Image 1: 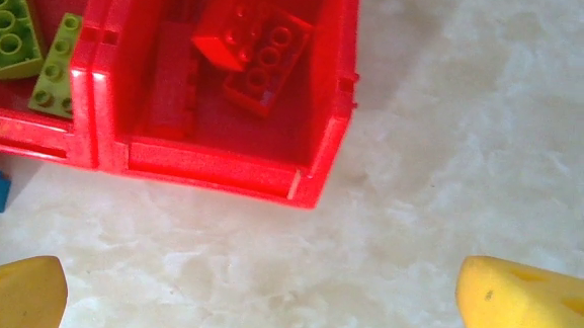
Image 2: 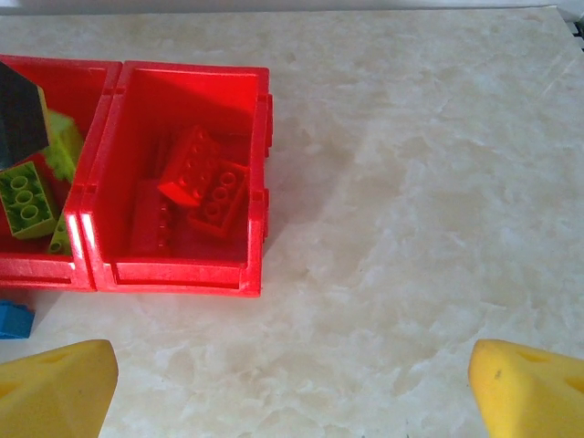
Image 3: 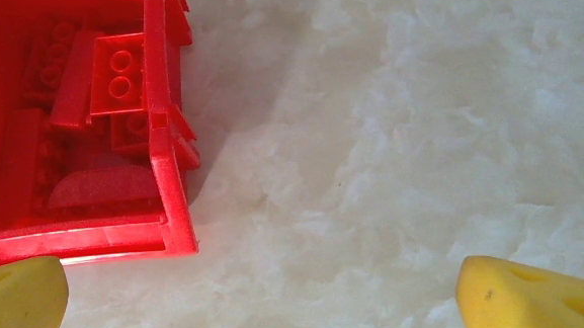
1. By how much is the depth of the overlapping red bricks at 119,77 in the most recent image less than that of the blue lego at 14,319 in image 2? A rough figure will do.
0.03 meters
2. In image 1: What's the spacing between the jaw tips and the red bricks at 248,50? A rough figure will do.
~0.16 meters
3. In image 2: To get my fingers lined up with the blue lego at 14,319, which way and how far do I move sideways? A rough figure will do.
left by 0.20 meters
